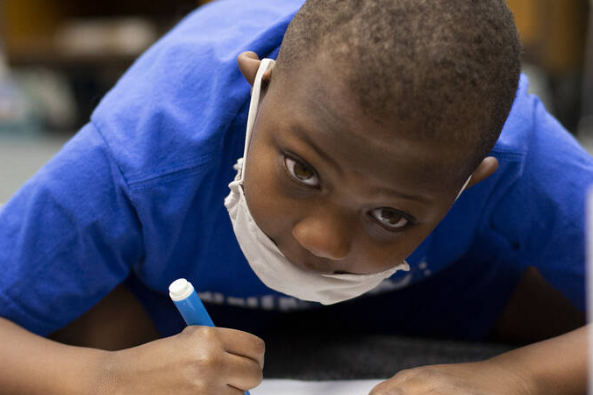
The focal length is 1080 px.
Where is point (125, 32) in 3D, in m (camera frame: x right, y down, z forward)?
(-0.45, -0.44, 2.90)

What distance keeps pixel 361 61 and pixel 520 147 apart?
7.9 inches

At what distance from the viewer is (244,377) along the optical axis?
655 millimetres

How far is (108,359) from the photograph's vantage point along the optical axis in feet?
2.27

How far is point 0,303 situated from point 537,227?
38 cm

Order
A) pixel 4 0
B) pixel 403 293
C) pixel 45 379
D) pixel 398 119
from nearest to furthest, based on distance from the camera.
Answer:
pixel 398 119
pixel 45 379
pixel 403 293
pixel 4 0

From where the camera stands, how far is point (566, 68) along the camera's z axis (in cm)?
262

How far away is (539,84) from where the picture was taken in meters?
2.57

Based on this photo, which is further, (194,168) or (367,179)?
(194,168)

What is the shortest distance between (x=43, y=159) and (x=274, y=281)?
2.04 metres

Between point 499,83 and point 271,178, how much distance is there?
139mm

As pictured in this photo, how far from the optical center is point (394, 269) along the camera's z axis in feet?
2.23

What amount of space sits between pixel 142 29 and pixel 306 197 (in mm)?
2397

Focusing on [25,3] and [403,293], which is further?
[25,3]

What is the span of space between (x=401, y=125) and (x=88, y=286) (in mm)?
281

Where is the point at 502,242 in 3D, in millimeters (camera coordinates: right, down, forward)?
(166, 36, 862)

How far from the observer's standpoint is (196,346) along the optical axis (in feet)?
2.15

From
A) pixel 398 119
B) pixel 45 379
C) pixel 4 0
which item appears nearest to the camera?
pixel 398 119

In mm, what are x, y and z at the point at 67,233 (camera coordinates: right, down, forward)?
(-149, 23, 712)

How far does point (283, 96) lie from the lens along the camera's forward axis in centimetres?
62

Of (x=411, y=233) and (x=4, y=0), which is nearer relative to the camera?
(x=411, y=233)

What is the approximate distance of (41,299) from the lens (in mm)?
734

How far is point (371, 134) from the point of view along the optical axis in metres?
0.56
